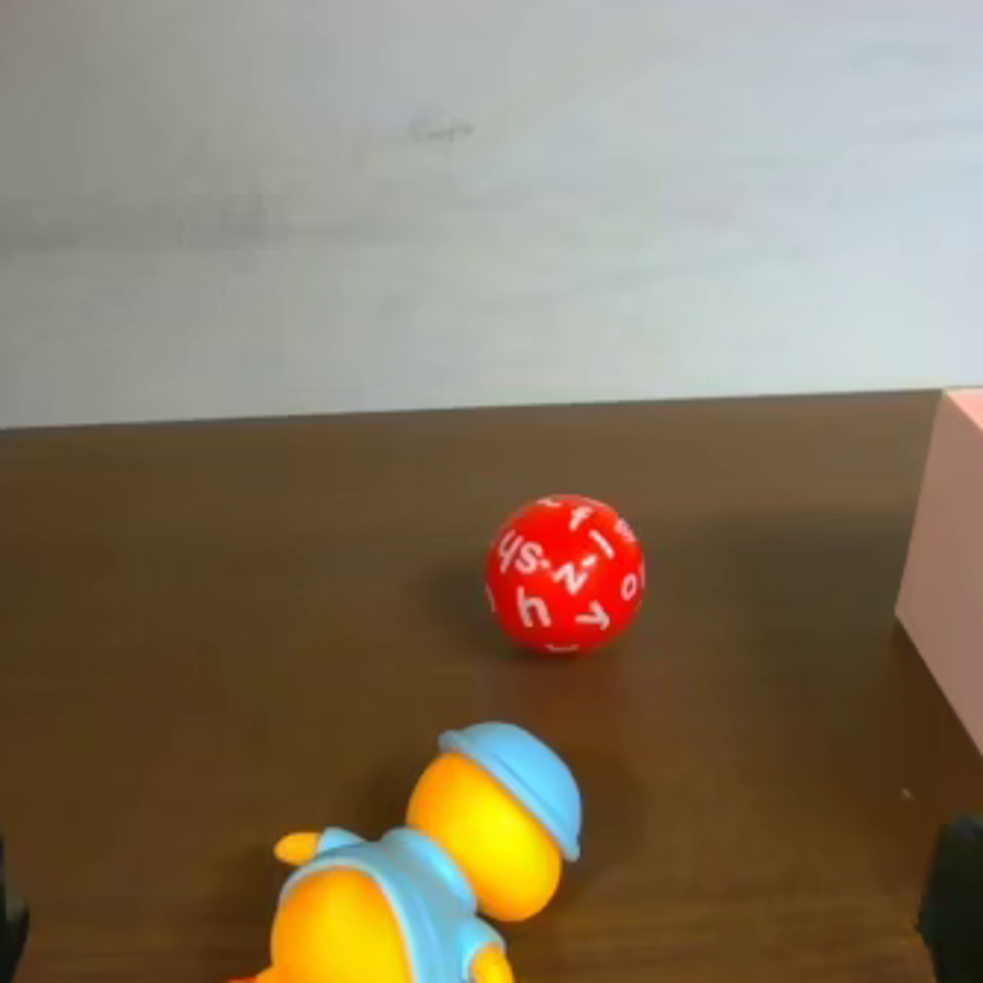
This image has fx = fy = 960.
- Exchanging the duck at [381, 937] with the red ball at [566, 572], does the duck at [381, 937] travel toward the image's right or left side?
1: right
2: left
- 1
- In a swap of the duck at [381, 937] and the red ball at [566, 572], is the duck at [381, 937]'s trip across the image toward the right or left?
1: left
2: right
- 2
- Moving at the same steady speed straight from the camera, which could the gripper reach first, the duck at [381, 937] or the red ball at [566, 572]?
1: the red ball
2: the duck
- 2
